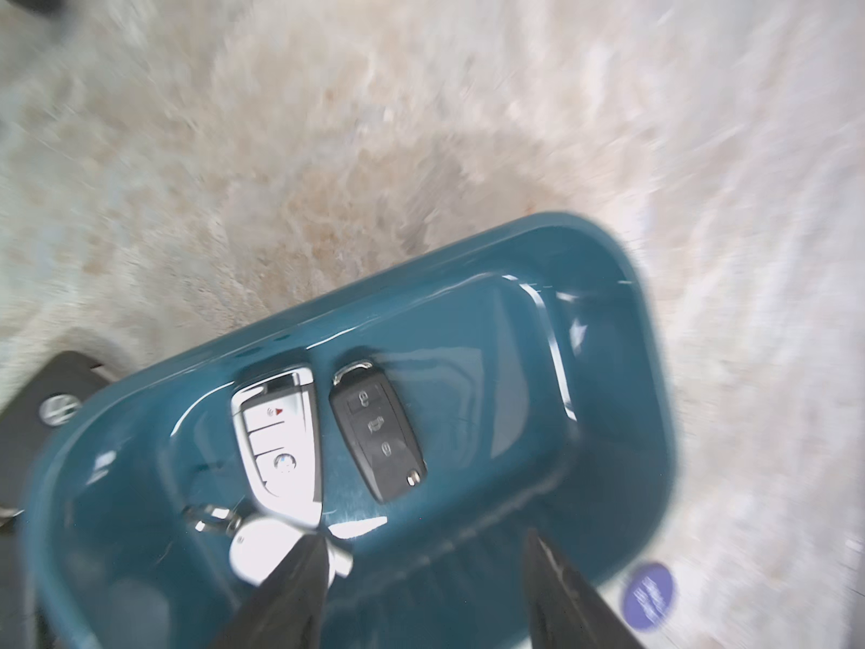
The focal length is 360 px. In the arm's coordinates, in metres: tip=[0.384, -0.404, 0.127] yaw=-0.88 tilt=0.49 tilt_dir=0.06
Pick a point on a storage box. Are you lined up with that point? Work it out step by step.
Storage box: at (651, 365)
Where the gripper would land: (374, 437)
Error right in the image ~ 0.123 m
Error up in the image ~ 0.033 m
Image right, in the arm's axes = (cos(yaw), sin(yaw)) = (cos(-0.88), sin(-0.88)) = (0.637, -0.771)
Image up, in the arm's axes = (-sin(yaw), cos(yaw)) = (0.771, 0.637)
Move = error right * image right + error up * image up = 0.123 * (0.637, -0.771) + 0.033 * (0.771, 0.637) = (0.104, -0.074) m
Goal = tip + move = (0.384, -0.404) + (0.104, -0.074) = (0.488, -0.478) m
Distance to move = sqrt(0.104**2 + (-0.074)**2) = 0.128 m
Lined up (within 0.02 m)? 0.128 >= 0.02, so no
